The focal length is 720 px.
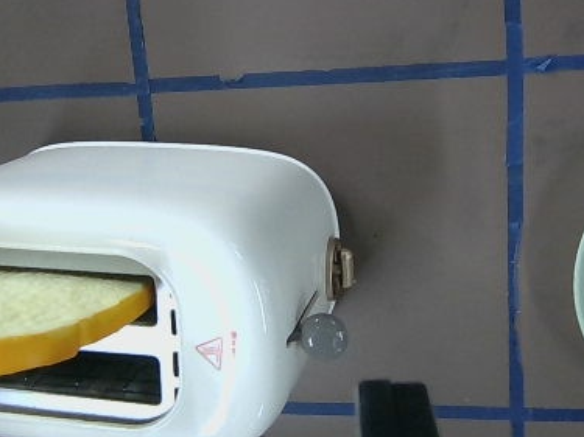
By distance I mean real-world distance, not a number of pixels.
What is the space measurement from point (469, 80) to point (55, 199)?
25.2cm

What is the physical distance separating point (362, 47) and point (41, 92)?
8.91 inches

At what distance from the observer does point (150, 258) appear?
1.118ft

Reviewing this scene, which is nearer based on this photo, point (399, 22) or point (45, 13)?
point (399, 22)

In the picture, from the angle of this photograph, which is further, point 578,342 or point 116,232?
point 578,342

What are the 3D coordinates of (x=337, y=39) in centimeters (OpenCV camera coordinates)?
(2.9, -11.4, 45.1)

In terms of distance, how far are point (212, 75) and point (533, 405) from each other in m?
0.312

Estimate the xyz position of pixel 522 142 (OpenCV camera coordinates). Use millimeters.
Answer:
(146, -48, 444)

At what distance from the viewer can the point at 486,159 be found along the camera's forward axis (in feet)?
1.484

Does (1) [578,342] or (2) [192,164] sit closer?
(2) [192,164]

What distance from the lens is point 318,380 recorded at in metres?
0.525

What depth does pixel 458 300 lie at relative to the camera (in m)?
0.484

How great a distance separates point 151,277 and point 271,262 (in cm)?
5.9

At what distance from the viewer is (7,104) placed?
51.6cm

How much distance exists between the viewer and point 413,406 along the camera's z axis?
0.146m

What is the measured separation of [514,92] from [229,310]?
22.7 centimetres

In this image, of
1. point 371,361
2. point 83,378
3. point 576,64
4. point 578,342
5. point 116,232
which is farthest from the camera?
point 371,361

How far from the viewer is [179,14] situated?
47.0cm

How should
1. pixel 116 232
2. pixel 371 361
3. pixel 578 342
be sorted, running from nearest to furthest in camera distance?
1. pixel 116 232
2. pixel 578 342
3. pixel 371 361

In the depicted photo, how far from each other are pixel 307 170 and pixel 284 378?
14.8cm

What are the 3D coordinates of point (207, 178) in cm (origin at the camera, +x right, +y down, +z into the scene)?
(-4.7, -2.3, 40.5)

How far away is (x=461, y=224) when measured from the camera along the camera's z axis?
1.537 ft

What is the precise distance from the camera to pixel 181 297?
0.343m
